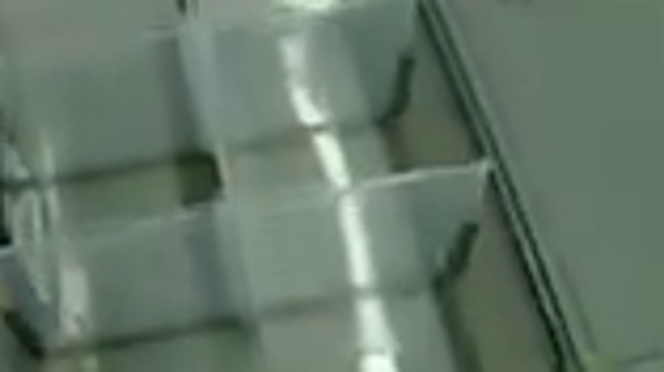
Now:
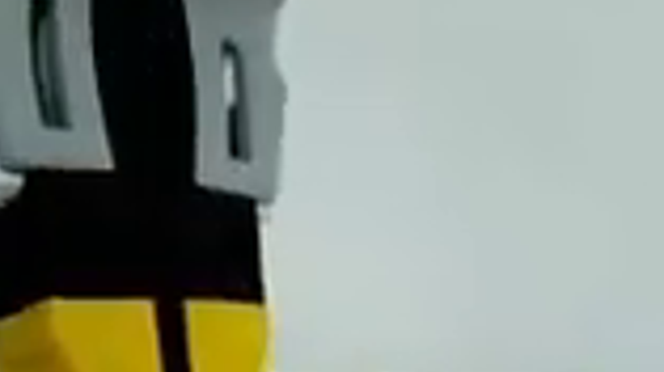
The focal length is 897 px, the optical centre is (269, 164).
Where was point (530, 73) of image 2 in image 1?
out of view
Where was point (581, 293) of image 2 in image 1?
out of view
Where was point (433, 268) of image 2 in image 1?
out of view
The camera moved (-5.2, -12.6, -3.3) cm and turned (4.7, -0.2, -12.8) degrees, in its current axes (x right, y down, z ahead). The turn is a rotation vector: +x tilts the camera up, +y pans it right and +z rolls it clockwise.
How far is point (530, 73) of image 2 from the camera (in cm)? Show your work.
In image 1: out of view, so can't triangulate
Estimated depth ≈ 44.5 cm
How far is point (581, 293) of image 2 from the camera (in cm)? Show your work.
In image 1: out of view, so can't triangulate
Estimated depth ≈ 36.5 cm
